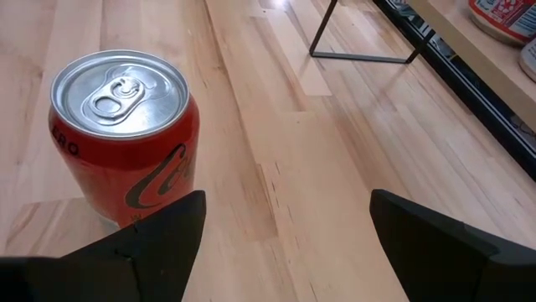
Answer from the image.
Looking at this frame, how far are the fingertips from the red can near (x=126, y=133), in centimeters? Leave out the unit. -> 7.1
